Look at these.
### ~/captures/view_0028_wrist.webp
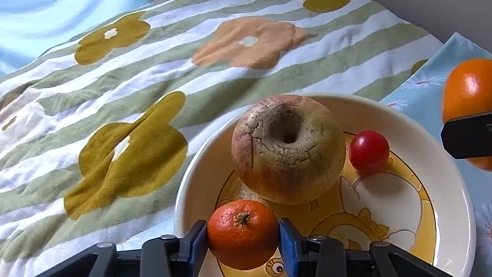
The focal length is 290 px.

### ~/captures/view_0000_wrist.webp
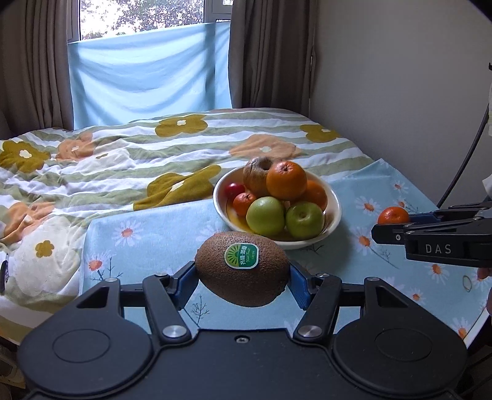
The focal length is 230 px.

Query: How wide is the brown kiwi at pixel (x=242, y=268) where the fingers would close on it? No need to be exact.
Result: 57 millimeters
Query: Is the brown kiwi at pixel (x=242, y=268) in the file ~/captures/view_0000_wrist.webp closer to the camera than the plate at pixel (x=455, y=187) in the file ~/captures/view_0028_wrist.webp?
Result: yep
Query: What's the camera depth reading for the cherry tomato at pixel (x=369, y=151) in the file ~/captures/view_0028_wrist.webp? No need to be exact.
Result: 194 millimeters
